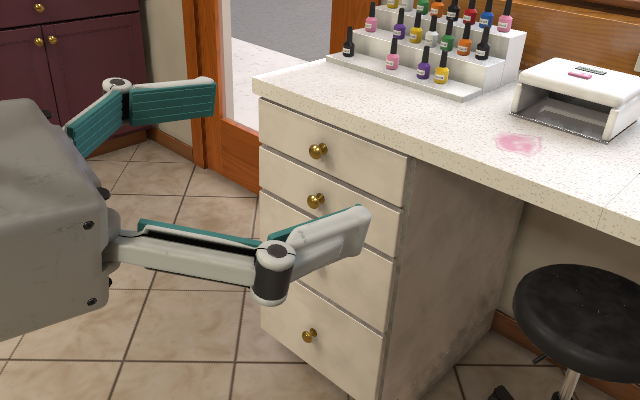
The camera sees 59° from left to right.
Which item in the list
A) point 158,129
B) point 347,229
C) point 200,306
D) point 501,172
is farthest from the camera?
point 158,129

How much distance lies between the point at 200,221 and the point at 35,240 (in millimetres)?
2247

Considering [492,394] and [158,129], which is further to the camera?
[158,129]

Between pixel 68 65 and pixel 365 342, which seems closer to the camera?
pixel 365 342

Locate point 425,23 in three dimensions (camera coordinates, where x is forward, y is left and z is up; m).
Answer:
(1.393, -0.262, 0.438)

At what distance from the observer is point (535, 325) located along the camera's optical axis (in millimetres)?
1119

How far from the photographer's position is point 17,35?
2.338 meters

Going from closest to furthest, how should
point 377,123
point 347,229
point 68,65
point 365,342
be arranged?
1. point 347,229
2. point 377,123
3. point 365,342
4. point 68,65

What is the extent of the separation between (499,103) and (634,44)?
13.28 inches

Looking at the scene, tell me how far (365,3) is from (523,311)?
111.3 centimetres

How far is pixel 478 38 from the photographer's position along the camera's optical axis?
1.310 meters

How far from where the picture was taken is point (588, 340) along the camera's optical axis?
42.40 inches

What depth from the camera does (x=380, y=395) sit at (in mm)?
1420

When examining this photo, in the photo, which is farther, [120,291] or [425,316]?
[120,291]

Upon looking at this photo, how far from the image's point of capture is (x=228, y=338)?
1817mm

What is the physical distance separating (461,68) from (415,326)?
0.635 meters

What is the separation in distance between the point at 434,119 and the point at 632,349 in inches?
22.66

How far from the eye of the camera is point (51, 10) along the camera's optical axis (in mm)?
2398

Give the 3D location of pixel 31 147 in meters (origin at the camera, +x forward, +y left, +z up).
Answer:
(0.239, 0.123, 0.022)

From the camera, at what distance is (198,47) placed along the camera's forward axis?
2.536 meters

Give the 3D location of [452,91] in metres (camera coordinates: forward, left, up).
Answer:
(1.225, -0.289, 0.237)

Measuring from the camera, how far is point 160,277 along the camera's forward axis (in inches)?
81.61

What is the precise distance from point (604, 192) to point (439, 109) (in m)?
0.392
